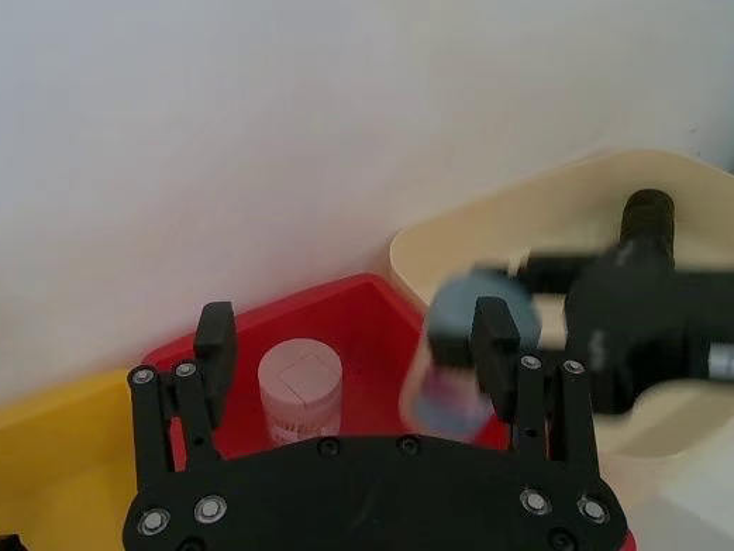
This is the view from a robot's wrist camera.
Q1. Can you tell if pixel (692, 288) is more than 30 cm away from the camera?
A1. No.

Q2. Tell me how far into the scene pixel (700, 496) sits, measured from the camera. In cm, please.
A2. About 39 cm.

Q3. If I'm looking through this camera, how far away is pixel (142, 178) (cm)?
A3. Close to 30 cm.

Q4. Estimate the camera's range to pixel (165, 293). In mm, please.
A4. 349 mm or so.

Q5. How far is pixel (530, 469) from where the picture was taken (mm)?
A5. It's about 108 mm away.

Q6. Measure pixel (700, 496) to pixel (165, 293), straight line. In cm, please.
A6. roughly 39 cm

